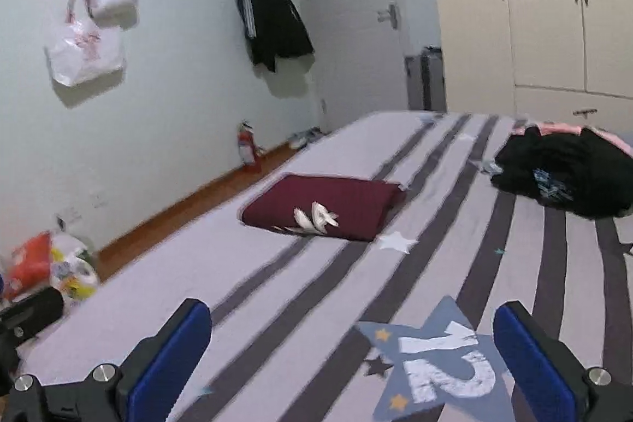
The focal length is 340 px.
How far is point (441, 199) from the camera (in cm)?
66.1
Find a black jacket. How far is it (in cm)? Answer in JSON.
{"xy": [272, 21], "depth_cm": 211.8}
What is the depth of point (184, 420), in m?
0.286
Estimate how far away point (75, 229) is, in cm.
133.0
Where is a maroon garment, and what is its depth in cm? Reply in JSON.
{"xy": [333, 206], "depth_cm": 62.6}
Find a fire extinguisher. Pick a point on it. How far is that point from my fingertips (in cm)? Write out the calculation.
Where the fingertips would meet: at (353, 298), depth: about 12.9 cm
Fire extinguisher: at (248, 150), depth: about 225.3 cm
Ahead = object depth - fingertip depth = 225.3 - 12.9 = 212.4 cm
Right of the fingertips: about -71.2 cm
Down from the fingertips: about -42.1 cm
Total distance = sqrt(ahead^2 + right^2 + down^2) = sqrt(212.4^2 + (-71.2)^2 + (-42.1)^2) = 227.9 cm
